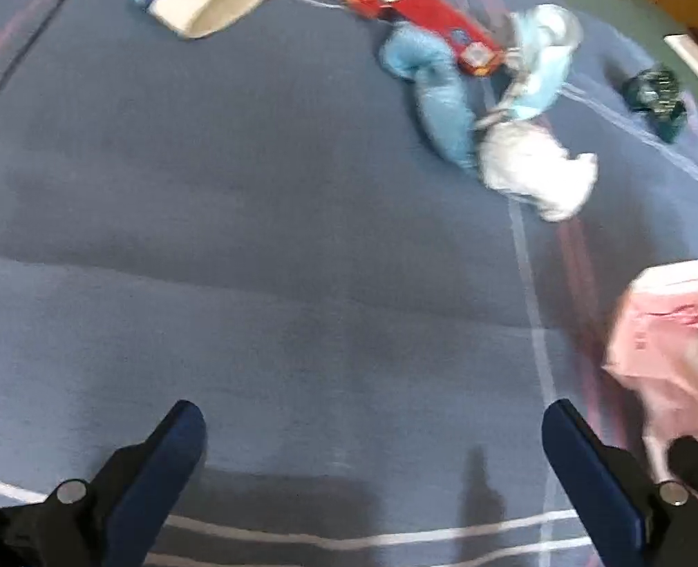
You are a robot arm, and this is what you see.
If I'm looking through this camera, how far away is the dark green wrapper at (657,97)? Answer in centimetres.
30.1 cm
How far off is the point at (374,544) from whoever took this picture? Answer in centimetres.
12.2 cm
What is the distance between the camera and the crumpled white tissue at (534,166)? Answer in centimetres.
19.1 cm
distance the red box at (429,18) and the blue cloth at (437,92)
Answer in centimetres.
6.9 cm
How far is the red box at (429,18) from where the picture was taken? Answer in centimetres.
22.0 cm
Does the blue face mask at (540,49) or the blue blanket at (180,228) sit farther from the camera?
the blue face mask
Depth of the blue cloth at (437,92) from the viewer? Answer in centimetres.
19.6 cm
